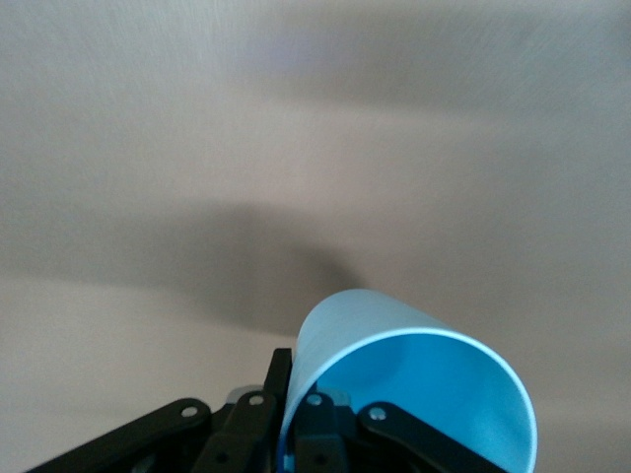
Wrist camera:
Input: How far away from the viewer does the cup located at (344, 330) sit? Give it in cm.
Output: 13.3 centimeters
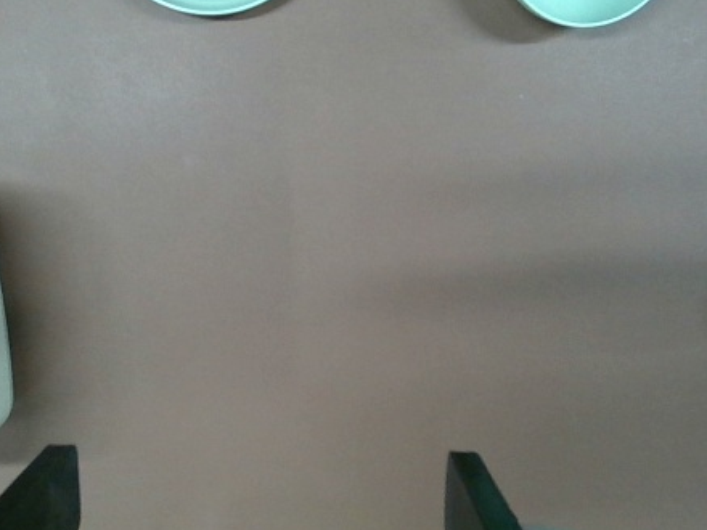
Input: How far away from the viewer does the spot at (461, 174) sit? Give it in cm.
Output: 55.9 centimeters
